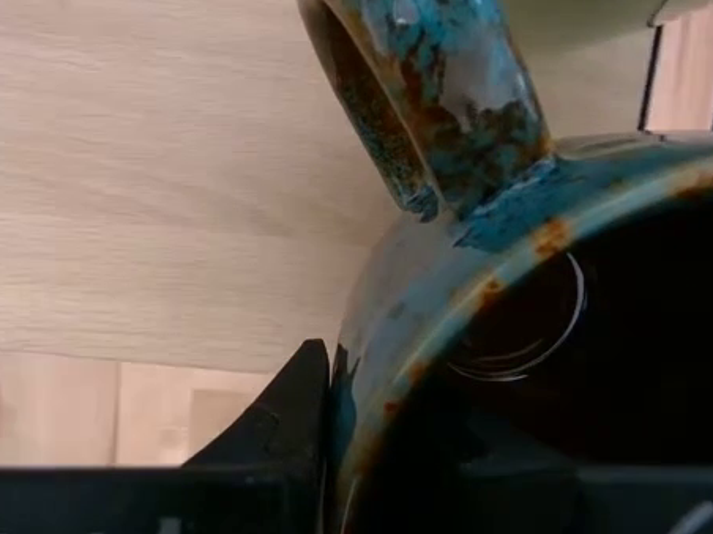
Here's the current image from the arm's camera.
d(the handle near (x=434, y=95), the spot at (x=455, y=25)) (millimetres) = 8
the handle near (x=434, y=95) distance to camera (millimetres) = 68
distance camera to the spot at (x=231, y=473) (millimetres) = 34
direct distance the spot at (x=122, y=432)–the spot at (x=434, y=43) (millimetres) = 329
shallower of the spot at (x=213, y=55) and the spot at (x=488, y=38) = spot at (x=488, y=38)
